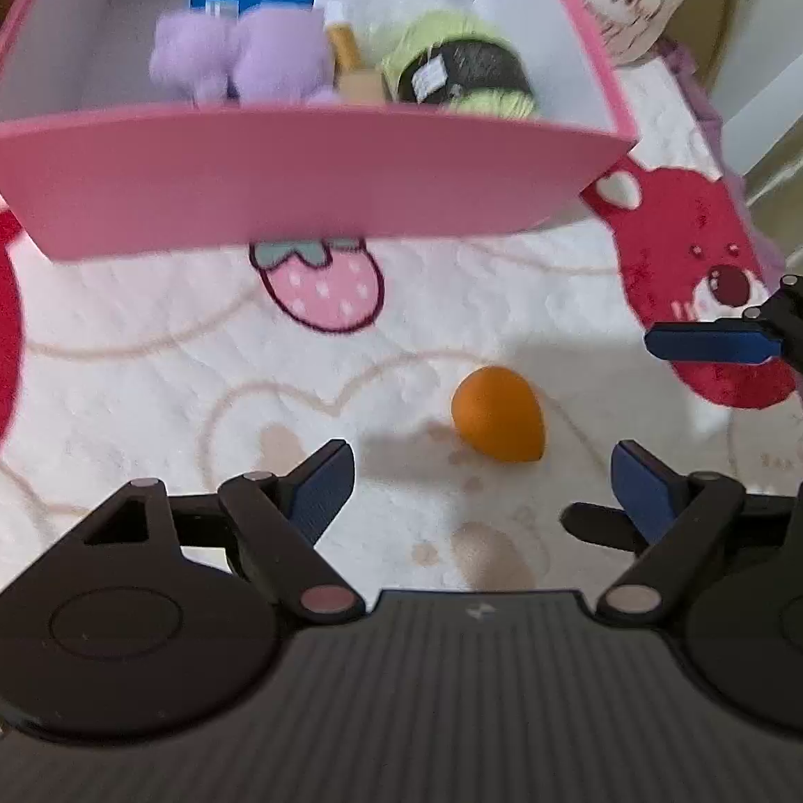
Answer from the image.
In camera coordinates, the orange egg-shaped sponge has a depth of 24.1 cm.
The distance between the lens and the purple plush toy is 21.9 cm.
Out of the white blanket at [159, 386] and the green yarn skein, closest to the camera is the white blanket.
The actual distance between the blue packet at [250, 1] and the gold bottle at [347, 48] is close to 7.9 cm.
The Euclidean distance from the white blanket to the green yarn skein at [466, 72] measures 21.7 cm.
